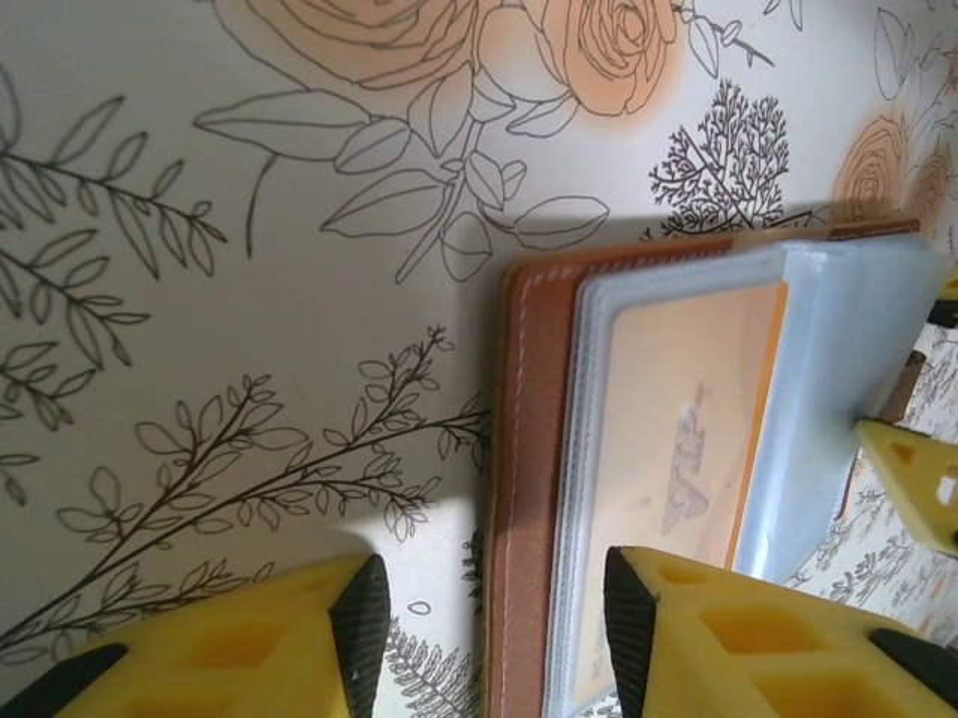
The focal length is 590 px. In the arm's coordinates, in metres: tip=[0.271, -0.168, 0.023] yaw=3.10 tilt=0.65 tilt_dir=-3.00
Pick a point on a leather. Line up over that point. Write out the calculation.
Leather: pixel (541, 284)
Where the gripper would land: (457, 540)
Error right in the image ≈ 0.011 m
Error up in the image ≈ 0.045 m
Image right, in the arm's axes = (cos(yaw), sin(yaw)) = (cos(3.10), sin(3.10)) = (-0.999, 0.042)
Image up, in the arm's axes = (-sin(yaw), cos(yaw)) = (-0.042, -0.999)
Move = error right · image right + error up · image up = 0.011 · (-0.999, 0.042) + 0.045 · (-0.042, -0.999) = (-0.013, -0.044) m
New position = tip + move = (0.271, -0.168) + (-0.013, -0.044) = (0.258, -0.212) m
Length of the move = √((-0.013)² + (-0.044)²) = 0.046 m
Lined up already (within 0.02 m)? 0.046 ≥ 0.02, so no
